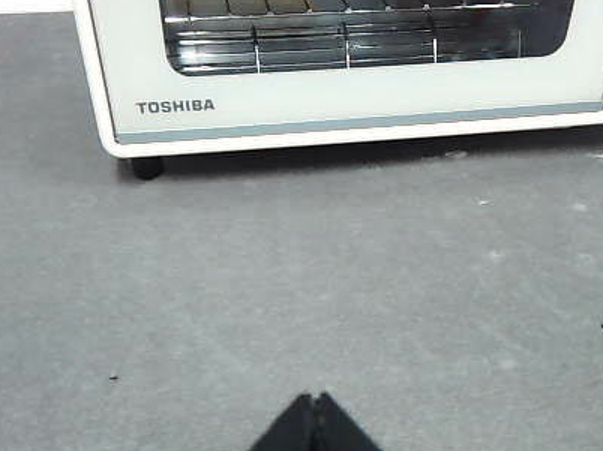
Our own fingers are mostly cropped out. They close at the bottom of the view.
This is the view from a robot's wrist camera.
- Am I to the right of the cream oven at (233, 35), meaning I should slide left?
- yes
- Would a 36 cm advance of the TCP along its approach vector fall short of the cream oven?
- no
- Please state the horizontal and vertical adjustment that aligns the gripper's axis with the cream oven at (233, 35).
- left by 4.3 cm / up by 6.6 cm
